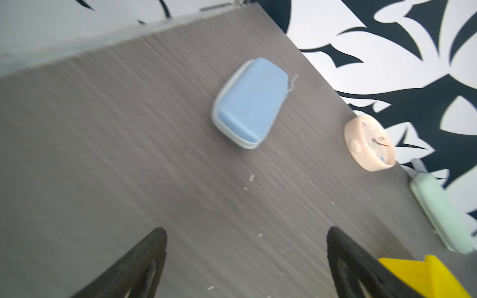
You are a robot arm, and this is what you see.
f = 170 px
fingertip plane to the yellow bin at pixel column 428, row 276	2.2 inches
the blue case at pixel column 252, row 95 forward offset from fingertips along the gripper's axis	7.0 inches
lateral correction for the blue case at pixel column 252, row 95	Right
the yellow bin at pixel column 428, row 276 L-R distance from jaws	9.6 inches to the right
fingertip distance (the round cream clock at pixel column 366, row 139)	15.8 inches
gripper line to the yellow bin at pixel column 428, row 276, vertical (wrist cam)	5.9 inches down
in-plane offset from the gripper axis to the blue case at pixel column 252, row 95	0.8 inches to the right / 1.6 inches up
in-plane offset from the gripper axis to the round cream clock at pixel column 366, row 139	11.2 inches to the right / 2.7 inches down
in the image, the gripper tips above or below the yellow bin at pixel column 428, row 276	Above
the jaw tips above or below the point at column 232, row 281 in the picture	Above
